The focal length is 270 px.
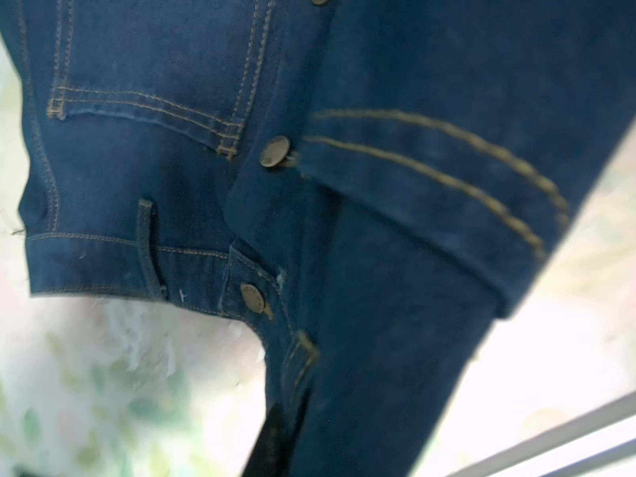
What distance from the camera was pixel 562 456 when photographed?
143 millimetres

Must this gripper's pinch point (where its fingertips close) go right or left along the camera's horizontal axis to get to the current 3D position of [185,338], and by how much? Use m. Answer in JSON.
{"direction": "left", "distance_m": 0.093}

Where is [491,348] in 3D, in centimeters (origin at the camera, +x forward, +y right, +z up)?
(14.3, 9.1, -5.4)

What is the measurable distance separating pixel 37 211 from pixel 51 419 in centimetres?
20.0

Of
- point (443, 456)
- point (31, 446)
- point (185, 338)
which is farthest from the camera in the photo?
point (31, 446)

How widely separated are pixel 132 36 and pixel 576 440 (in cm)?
31.7

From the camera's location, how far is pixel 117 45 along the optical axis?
15.6 cm

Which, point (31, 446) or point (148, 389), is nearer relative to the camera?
point (148, 389)

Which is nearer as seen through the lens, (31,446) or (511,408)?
(511,408)

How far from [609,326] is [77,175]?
31.5 cm

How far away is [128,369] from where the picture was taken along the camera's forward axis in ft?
0.682

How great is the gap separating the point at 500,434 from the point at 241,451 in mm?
170

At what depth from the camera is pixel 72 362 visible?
22.3 centimetres

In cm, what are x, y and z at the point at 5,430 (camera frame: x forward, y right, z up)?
(26.6, -34.2, -19.6)

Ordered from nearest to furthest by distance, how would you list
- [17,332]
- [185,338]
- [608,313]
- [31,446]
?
1. [608,313]
2. [185,338]
3. [17,332]
4. [31,446]

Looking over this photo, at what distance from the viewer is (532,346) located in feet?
0.456

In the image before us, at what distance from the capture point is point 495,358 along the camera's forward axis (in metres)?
0.144

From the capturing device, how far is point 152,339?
7.75 inches

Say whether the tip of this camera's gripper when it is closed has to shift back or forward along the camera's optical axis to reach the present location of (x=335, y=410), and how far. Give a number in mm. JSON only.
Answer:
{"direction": "back", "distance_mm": 21}

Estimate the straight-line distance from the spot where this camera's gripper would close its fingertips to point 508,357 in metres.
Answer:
0.115

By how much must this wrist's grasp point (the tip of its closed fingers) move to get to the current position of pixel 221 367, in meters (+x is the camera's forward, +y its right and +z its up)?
(0.092, -0.065, -0.033)

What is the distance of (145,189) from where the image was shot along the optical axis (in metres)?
0.166

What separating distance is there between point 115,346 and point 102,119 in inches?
6.38

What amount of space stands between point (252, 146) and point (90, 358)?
0.752 ft

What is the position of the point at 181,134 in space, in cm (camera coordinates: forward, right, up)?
(15.4, -8.0, 5.7)

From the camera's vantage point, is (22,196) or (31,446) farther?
(31,446)

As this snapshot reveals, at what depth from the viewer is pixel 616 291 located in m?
0.128
